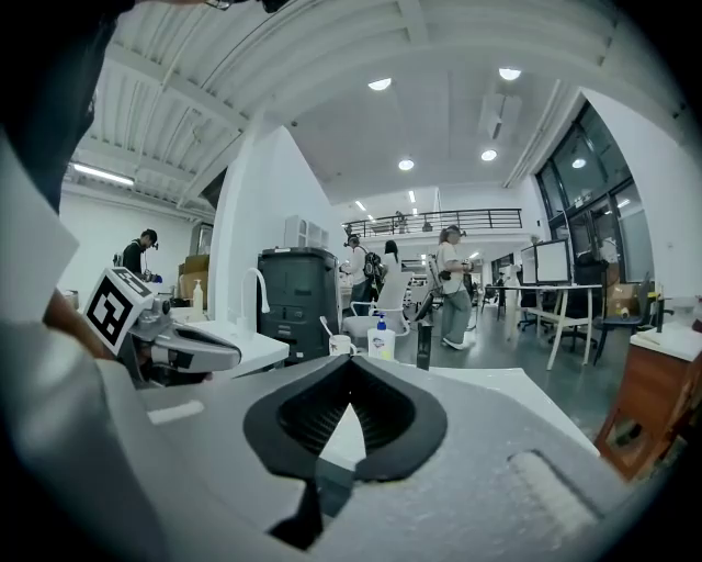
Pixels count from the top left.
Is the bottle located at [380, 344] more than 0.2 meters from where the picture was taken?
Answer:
yes
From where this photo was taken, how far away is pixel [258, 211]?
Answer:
About 1.17 meters from the camera.
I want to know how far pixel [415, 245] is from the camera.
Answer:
Depth: 6.00 meters.
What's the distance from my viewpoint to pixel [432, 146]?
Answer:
It's 4.18 meters away.
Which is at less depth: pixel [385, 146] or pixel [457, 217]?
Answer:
Pixel [385, 146] is nearer.
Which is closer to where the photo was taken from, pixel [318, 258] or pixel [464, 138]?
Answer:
Pretty sure it's pixel [318, 258].
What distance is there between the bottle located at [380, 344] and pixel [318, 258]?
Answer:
Just about 0.84 meters.
